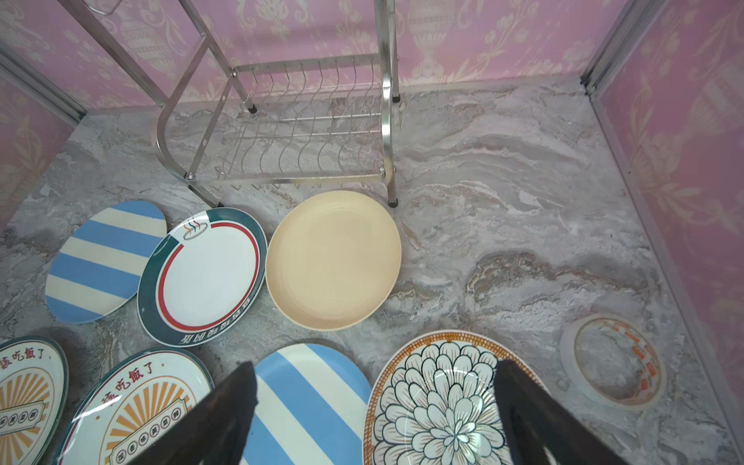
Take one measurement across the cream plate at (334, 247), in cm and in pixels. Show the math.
Actual size: about 19.7 cm
Edges: (333, 191), (333, 329)
Size in pixels = 329 - 191 = 138 px
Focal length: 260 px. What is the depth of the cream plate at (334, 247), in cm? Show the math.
Distance = focal length * actual size / size in pixels = 260 * 19.7 / 138 = 37.1 cm
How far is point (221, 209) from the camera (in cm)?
44.0
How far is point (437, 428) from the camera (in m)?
0.296
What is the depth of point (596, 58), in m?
0.488
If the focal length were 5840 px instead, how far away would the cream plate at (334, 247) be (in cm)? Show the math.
Distance = focal length * actual size / size in pixels = 5840 * 19.7 / 138 = 833.7 cm
